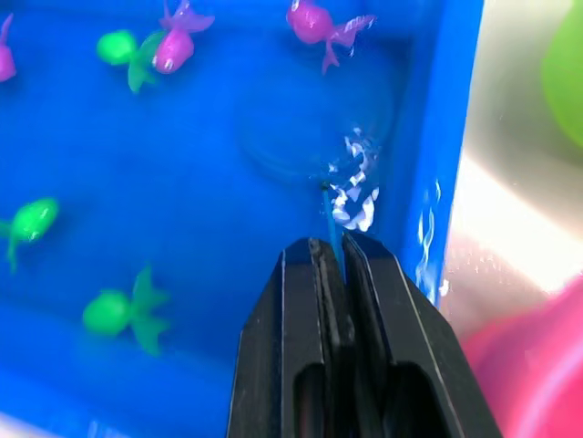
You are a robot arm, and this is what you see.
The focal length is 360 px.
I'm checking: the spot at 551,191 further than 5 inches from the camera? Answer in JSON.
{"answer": true}
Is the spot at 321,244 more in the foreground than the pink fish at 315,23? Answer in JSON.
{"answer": true}
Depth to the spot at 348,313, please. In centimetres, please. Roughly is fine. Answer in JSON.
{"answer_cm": 7}
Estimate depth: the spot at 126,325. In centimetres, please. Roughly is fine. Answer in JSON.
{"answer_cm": 14}
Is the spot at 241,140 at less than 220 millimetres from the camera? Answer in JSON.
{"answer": true}
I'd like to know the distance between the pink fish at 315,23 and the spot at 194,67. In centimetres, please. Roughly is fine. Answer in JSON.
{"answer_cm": 7}
